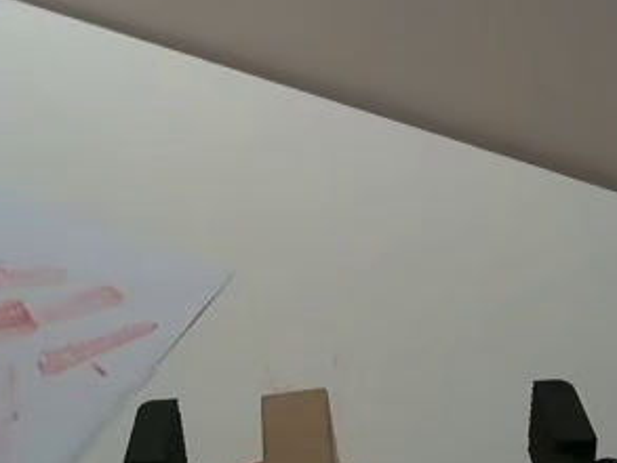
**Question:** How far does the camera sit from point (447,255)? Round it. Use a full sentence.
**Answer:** Measured from the camera, point (447,255) is 34 centimetres away.

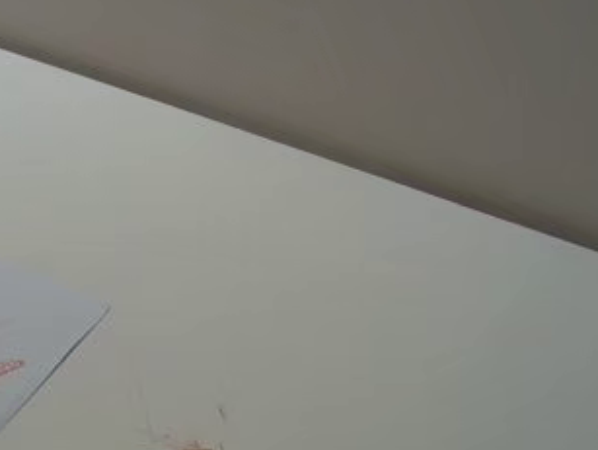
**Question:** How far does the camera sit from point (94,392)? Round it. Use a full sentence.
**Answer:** Measured from the camera, point (94,392) is 23 centimetres away.

